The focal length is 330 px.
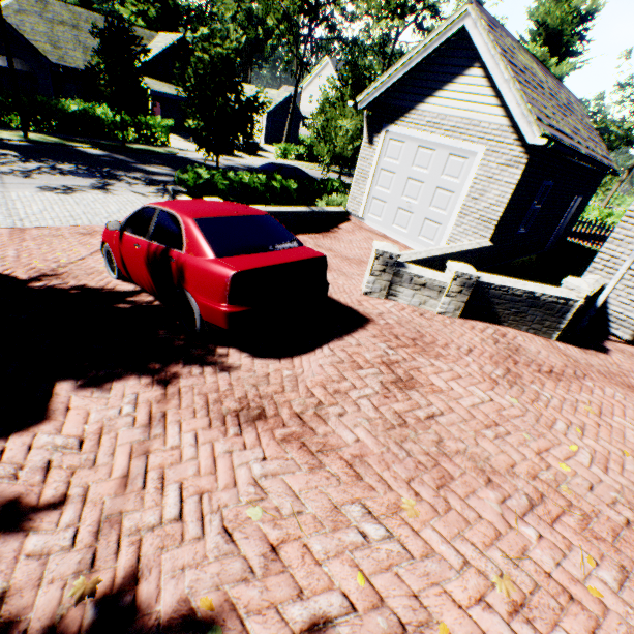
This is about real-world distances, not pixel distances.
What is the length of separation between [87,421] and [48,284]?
4.02m

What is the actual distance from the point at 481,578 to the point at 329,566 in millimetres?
1133

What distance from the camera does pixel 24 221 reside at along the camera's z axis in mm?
9463

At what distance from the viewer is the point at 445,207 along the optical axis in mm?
9748

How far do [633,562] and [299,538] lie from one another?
2800 mm

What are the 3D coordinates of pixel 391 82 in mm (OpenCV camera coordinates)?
(2148, -6768, 9536)

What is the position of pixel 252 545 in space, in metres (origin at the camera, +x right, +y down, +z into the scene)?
(-0.44, 1.58, 2.29)

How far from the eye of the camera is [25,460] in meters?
2.69

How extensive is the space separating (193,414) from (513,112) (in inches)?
359

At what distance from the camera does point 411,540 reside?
8.33 ft

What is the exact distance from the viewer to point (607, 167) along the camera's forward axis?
12937 mm

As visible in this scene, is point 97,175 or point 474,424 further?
point 97,175

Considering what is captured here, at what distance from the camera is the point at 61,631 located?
5.99ft

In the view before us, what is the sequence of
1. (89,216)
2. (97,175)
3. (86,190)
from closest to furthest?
(89,216) < (86,190) < (97,175)

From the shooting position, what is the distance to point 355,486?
2821 mm

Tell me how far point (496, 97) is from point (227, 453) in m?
9.96

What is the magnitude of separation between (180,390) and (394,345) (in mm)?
2907

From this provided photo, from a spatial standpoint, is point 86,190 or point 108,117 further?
point 108,117

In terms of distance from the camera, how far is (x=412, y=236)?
423 inches

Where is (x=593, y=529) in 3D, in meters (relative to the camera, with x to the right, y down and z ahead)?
(2.44, 1.87, 2.92)

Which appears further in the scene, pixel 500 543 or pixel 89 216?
pixel 89 216

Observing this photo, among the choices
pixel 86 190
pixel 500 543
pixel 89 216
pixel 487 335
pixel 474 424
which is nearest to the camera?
pixel 500 543

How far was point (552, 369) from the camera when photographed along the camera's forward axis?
519 centimetres
